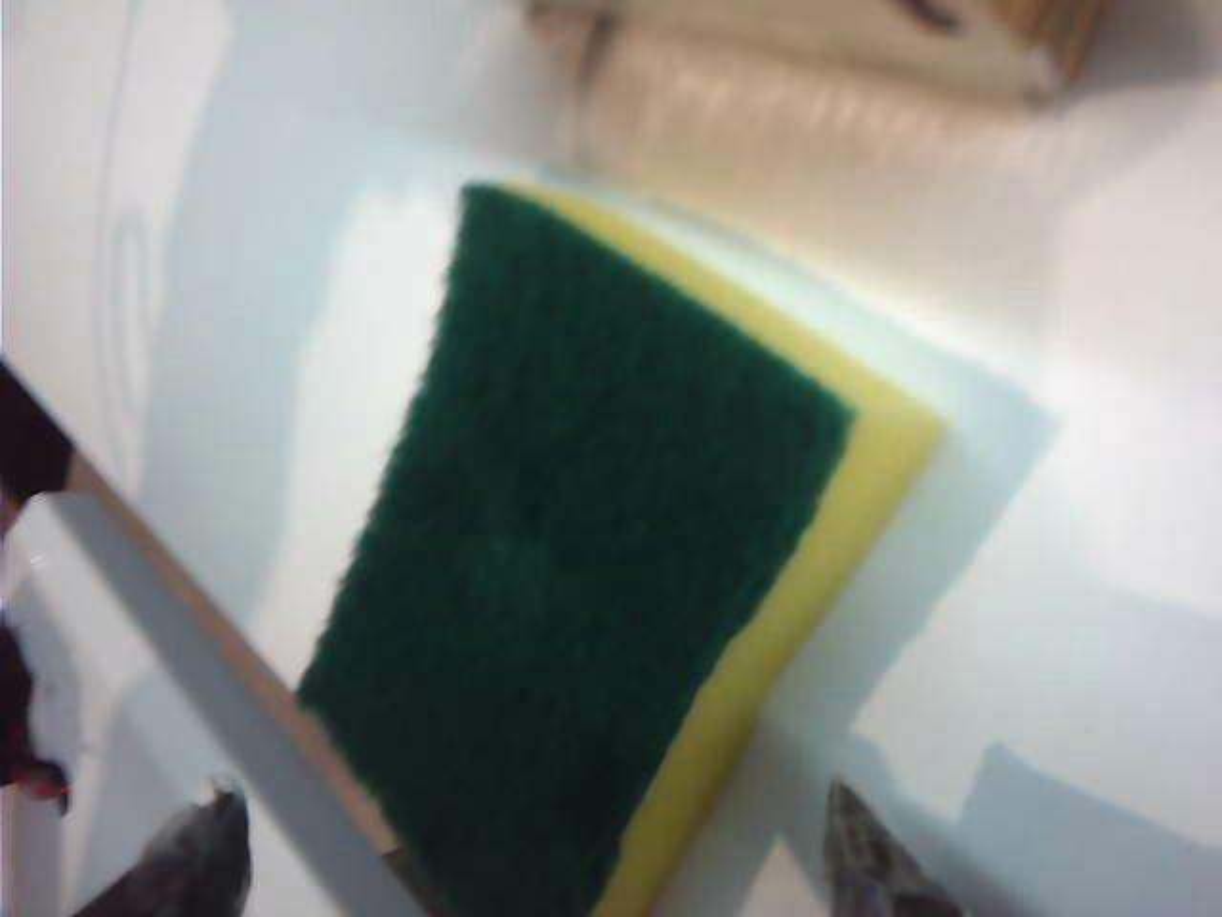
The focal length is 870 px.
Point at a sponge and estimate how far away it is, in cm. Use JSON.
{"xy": [541, 765], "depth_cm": 12.8}
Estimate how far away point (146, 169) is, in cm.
26.0
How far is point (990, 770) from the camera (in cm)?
11.0
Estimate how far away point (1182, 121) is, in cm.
9.2
